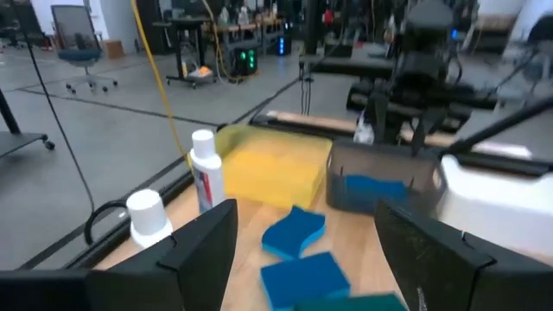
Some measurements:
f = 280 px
Grasp planning: width of the blue sponge at (298, 229) in inches? Tell me briefly. Answer: 2.4 inches
How much distance lies between the blue sponge at (298, 229) and the labelled bottle at (204, 156), point to point in inches? Tell me briefly. Answer: About 7.5 inches apart.
Which of the blue sponge at (298, 229) and the labelled bottle at (204, 156) is at the greater distance from the camera? Tell me briefly. Answer: the blue sponge
